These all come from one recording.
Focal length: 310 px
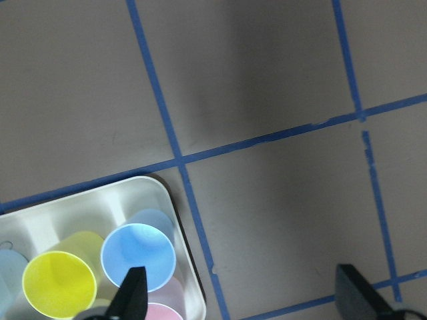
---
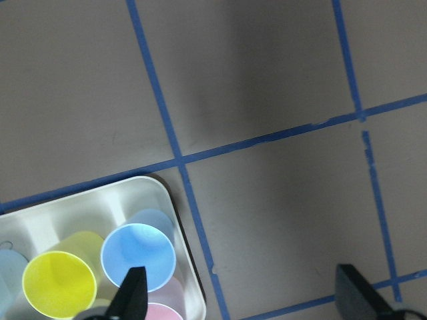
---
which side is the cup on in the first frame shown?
Left
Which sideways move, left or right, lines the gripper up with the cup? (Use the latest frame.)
Left
